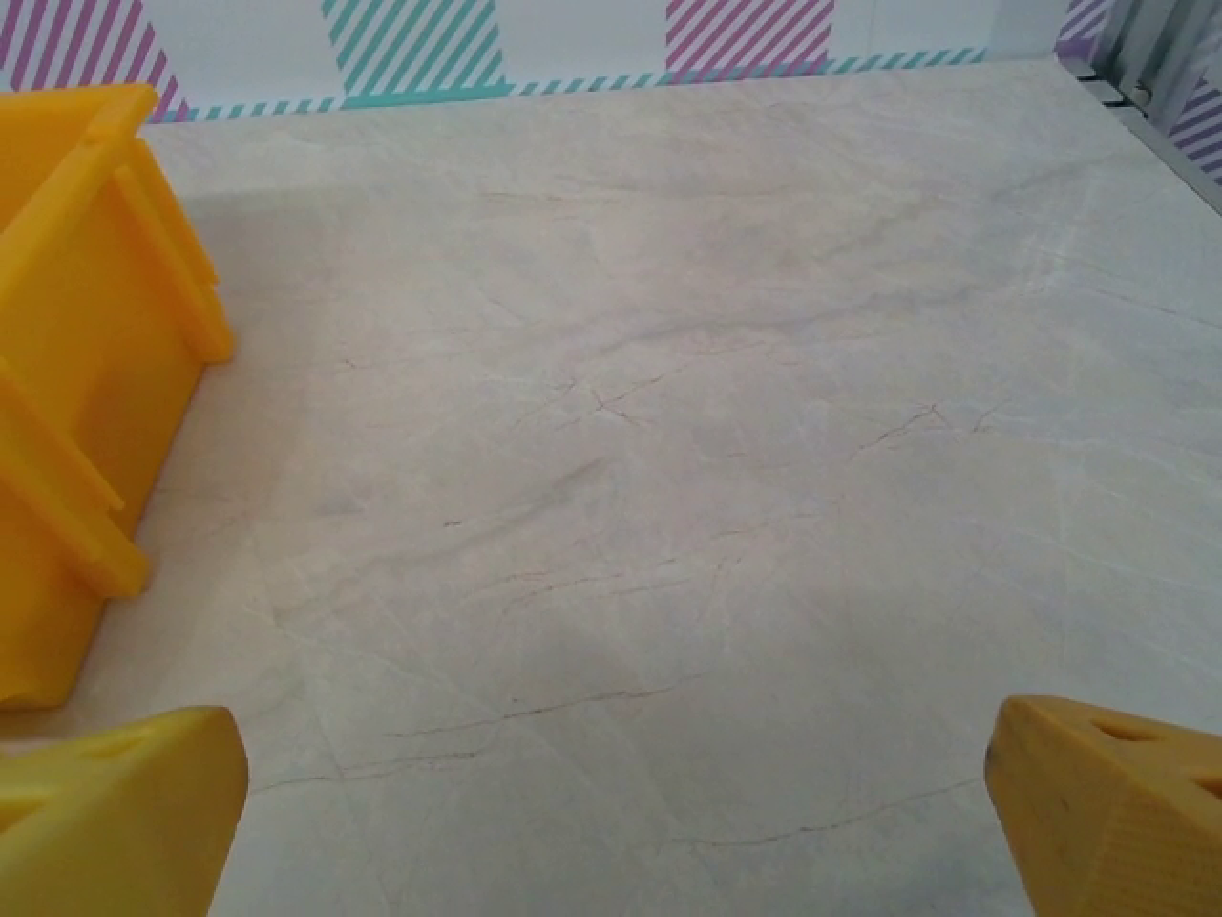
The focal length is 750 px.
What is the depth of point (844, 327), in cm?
24.9
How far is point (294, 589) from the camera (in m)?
0.194
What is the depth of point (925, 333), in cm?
24.6
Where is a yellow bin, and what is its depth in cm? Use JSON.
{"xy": [111, 319], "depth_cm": 20.2}
